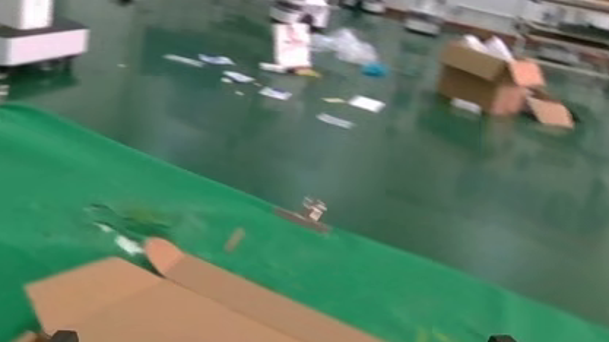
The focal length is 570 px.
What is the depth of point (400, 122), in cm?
350.3
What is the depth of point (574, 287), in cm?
210.5
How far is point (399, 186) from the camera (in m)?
2.682
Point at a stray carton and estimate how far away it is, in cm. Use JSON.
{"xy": [481, 78], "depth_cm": 383.1}
